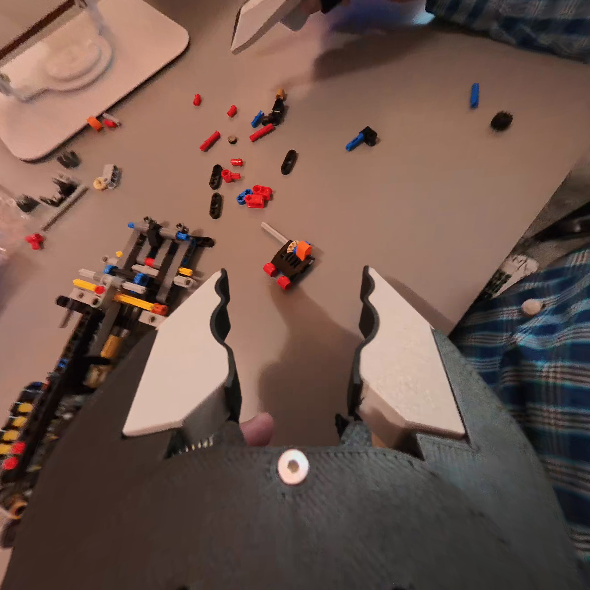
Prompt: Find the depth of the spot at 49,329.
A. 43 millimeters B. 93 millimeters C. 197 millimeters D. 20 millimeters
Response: C

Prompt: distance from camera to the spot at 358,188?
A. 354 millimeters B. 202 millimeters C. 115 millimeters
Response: B

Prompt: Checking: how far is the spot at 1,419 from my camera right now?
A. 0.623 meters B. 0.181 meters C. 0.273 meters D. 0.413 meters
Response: B

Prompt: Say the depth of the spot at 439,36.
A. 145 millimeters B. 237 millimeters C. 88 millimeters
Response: B

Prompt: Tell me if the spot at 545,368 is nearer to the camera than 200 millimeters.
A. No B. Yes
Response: B

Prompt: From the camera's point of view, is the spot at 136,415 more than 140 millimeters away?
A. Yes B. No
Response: B

